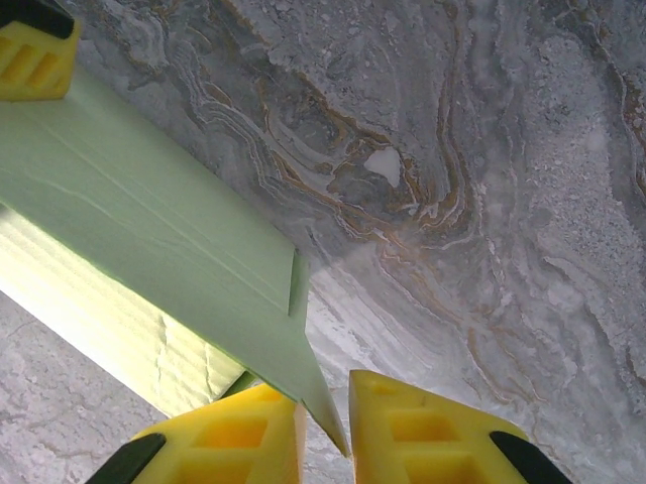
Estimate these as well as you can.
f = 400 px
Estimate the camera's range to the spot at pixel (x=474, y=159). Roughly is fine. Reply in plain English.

The distance from the camera to the spot at pixel (x=474, y=159) is 22 cm.

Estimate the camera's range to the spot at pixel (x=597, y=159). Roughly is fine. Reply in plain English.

The distance from the camera to the spot at pixel (x=597, y=159) is 23 cm.

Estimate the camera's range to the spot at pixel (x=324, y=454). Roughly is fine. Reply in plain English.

The distance from the camera to the spot at pixel (x=324, y=454) is 22 cm.

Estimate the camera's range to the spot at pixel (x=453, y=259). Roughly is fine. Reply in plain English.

The distance from the camera to the spot at pixel (x=453, y=259) is 22 cm.

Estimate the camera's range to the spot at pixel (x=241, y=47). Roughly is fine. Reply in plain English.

The distance from the camera to the spot at pixel (x=241, y=47) is 20 cm.

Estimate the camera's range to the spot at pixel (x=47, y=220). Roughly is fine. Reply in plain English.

The distance from the camera to the spot at pixel (x=47, y=220) is 7 cm.

